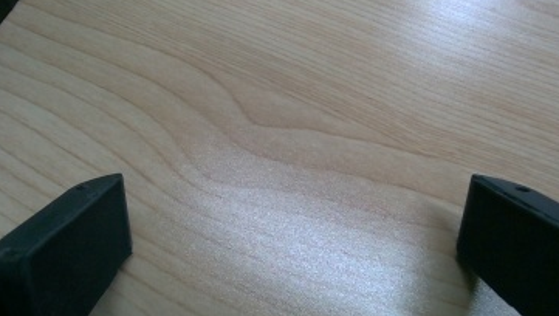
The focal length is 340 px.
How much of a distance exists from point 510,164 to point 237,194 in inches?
3.56

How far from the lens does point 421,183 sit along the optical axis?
0.11 meters

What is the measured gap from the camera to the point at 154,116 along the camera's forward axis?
0.12 meters

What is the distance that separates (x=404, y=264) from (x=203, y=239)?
59mm

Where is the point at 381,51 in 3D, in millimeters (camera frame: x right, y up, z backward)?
(40, 41, -134)

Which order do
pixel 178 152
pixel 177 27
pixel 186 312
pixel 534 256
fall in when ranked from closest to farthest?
1. pixel 534 256
2. pixel 186 312
3. pixel 178 152
4. pixel 177 27

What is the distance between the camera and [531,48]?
0.14 m

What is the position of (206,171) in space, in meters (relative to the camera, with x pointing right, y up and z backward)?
(-0.024, -0.004, -0.109)

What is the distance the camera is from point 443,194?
10.9 centimetres

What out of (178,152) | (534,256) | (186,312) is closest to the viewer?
(534,256)

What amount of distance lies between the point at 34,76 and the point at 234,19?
0.08 metres

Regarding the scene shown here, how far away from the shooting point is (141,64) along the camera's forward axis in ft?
0.42

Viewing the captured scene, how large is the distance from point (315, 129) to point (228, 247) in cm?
4.9

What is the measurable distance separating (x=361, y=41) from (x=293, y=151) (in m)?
0.06

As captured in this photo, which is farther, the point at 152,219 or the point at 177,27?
the point at 177,27

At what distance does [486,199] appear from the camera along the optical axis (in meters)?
0.08

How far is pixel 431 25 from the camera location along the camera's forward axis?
14.1 centimetres

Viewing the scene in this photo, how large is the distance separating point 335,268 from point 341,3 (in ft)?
0.36

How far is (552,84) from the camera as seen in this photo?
0.426ft

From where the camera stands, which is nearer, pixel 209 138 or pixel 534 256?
pixel 534 256

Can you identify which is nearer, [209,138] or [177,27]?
[209,138]

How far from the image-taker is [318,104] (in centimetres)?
12.2

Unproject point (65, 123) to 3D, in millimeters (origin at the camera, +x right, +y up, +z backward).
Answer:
(-75, 12, -115)
